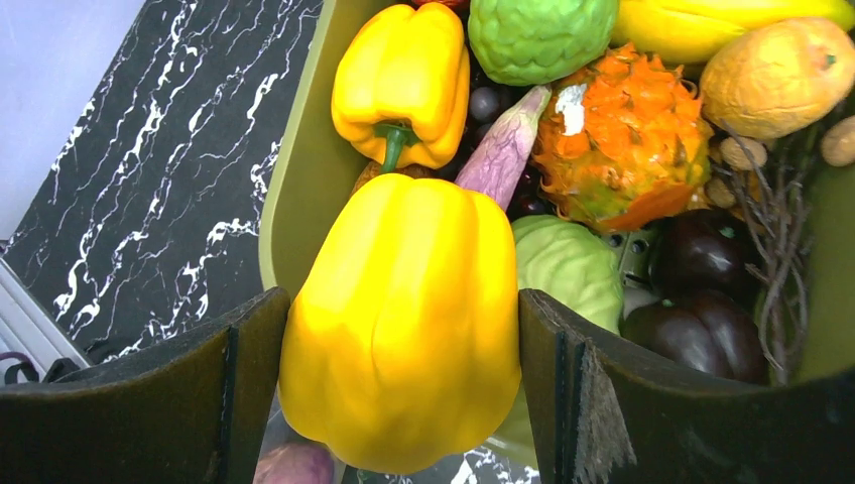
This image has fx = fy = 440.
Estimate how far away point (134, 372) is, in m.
0.076
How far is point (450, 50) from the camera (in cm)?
22.1
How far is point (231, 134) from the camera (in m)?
0.443
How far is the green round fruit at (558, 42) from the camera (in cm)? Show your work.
Real span ≈ 6.7 cm
Opposite edges: (470, 42), (607, 42)
Span in the image = 607 - 470 = 137 px
Depth = focal length · real span / span in the image = 440 · 6.7 / 137 = 21.5 cm
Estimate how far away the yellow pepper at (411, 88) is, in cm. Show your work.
Real span ≈ 7.2 cm
Opposite edges: (333, 88), (468, 88)
Span in the image = 468 - 333 = 135 px
Depth = focal length · real span / span in the image = 440 · 7.2 / 135 = 23.5 cm
